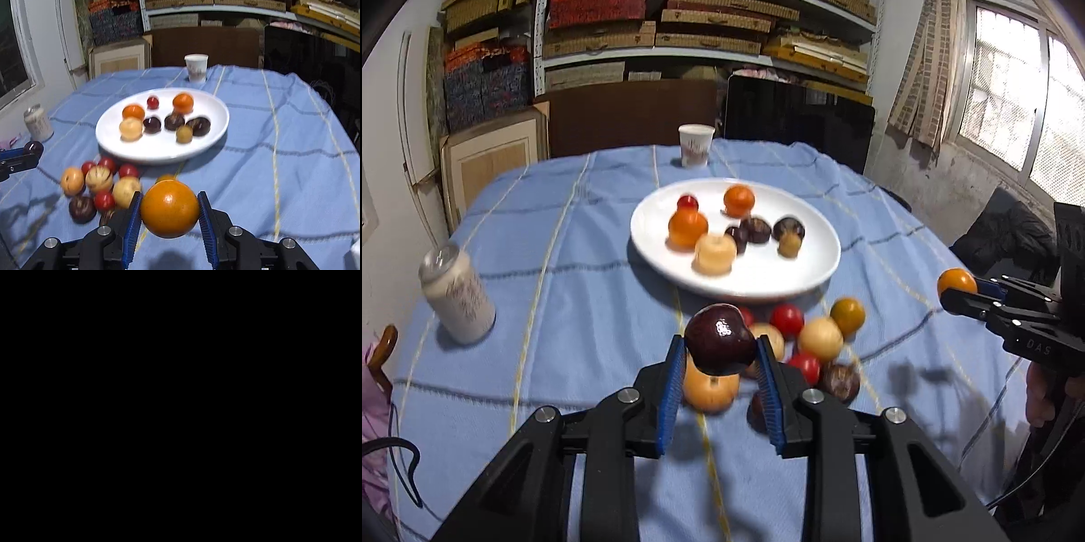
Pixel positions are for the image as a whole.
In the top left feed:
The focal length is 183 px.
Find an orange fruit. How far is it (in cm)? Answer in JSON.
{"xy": [169, 208], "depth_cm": 9.9}
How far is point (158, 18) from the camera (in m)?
1.190
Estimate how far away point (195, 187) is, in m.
0.250
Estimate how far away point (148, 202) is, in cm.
10.5
